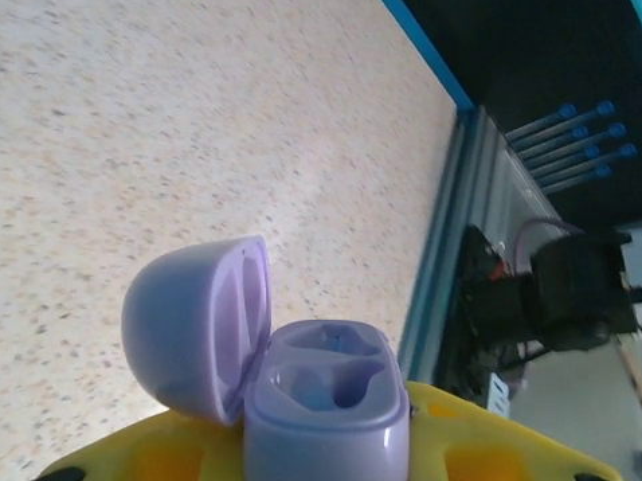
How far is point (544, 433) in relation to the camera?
568 mm

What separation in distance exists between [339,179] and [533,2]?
1.150 ft

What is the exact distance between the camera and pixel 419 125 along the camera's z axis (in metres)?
0.546

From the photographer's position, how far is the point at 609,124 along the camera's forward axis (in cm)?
65.5

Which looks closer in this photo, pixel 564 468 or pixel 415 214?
pixel 564 468

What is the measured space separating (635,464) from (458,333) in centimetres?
48.1

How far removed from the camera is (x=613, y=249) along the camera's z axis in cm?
41.1

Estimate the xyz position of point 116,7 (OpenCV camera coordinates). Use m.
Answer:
(-0.124, -0.141, 0.308)

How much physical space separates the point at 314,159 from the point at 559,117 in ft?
1.376

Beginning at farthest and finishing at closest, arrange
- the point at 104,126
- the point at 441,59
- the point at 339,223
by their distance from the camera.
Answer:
the point at 441,59 > the point at 339,223 > the point at 104,126

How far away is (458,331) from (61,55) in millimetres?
376

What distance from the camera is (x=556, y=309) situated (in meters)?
0.415

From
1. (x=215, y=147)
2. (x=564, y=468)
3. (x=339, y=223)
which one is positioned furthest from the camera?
(x=339, y=223)

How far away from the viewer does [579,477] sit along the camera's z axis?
0.061 meters

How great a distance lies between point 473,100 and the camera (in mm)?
686

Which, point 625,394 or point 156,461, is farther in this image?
point 625,394

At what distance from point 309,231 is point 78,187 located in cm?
16.4

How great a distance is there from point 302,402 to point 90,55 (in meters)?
0.283

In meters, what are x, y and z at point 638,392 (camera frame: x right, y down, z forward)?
(0.502, 0.241, 0.828)

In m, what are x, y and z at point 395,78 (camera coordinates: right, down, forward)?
(0.077, -0.168, 0.537)

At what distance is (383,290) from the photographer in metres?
0.424

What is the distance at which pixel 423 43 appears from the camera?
0.631 meters

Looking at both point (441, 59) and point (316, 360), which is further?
point (441, 59)
